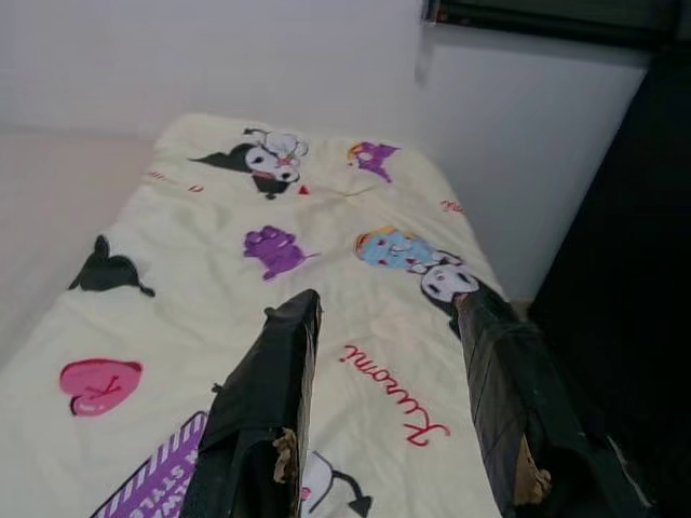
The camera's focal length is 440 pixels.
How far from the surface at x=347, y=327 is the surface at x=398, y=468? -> Approx. 188 mm
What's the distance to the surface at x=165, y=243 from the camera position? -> Approx. 622 mm
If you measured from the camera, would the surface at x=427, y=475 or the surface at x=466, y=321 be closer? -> The surface at x=466, y=321
